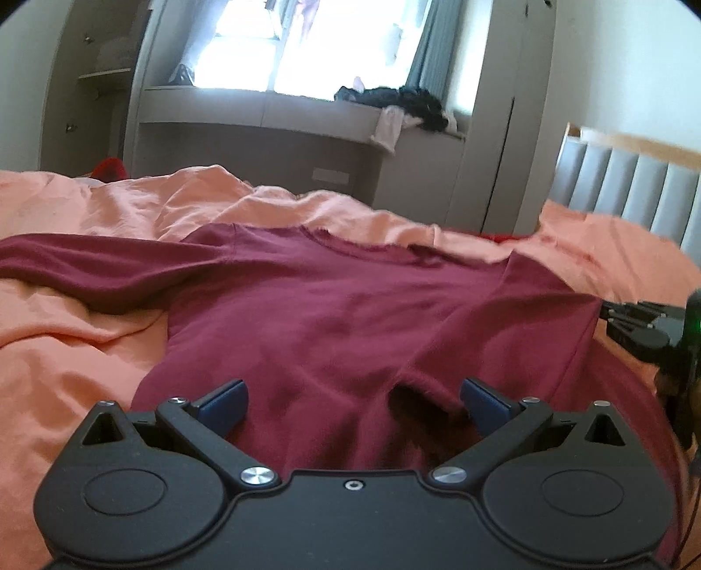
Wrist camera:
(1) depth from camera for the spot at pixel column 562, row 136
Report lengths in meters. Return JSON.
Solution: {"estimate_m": 1.465}
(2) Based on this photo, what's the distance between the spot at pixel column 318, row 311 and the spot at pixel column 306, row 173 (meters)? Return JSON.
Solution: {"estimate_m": 1.980}
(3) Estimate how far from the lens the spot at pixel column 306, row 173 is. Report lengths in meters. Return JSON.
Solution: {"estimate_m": 2.008}
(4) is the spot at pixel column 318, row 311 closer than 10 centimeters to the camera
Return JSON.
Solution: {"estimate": false}
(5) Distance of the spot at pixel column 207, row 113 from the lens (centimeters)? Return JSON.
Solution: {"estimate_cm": 129.1}
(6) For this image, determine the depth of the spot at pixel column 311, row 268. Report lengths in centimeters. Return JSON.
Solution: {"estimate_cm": 33.3}
